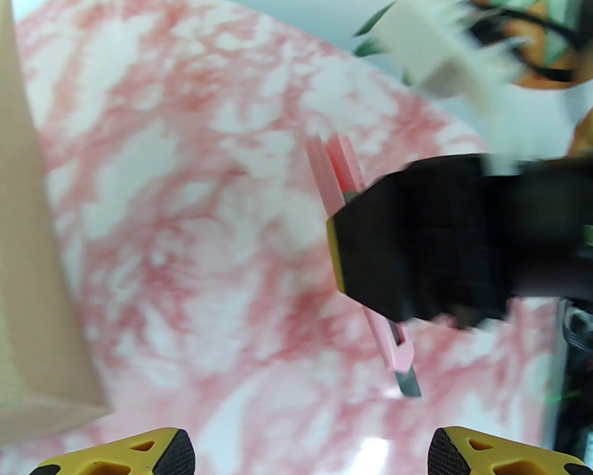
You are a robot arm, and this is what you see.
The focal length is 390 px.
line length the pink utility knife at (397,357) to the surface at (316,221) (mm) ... 131
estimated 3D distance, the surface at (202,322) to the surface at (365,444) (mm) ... 140
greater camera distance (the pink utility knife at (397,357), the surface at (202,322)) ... surface at (202,322)
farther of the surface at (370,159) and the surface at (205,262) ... surface at (370,159)
